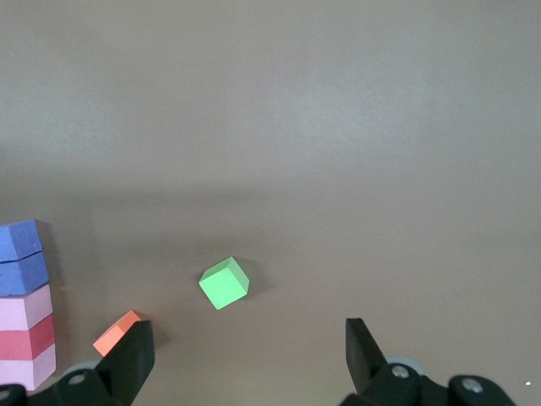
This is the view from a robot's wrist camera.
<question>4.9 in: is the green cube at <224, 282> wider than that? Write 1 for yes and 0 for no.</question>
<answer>0</answer>
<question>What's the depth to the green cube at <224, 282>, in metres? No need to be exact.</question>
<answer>0.55</answer>
